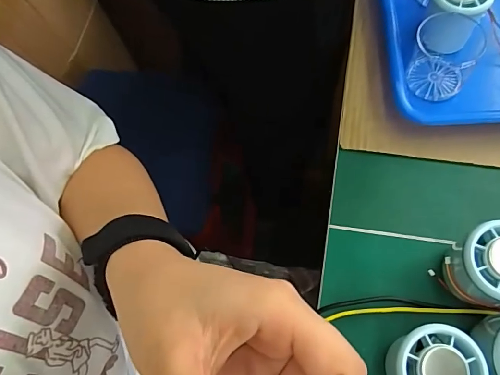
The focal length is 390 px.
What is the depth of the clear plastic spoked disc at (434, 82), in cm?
38.4
